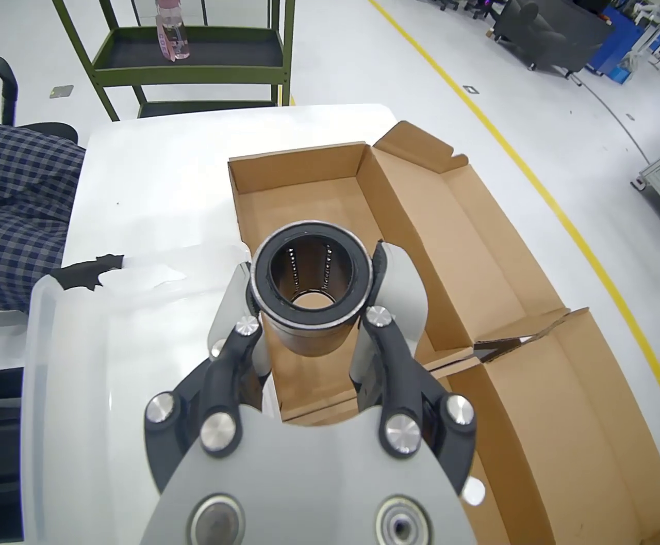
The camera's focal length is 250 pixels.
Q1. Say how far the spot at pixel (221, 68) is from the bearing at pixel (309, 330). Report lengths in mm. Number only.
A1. 994

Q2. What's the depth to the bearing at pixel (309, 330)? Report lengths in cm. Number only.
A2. 9.7

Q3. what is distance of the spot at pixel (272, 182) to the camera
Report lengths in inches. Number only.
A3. 15.1

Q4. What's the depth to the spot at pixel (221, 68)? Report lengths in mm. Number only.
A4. 773

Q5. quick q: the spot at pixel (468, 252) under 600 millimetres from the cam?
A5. yes

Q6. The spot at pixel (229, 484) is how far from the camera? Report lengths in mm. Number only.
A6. 48

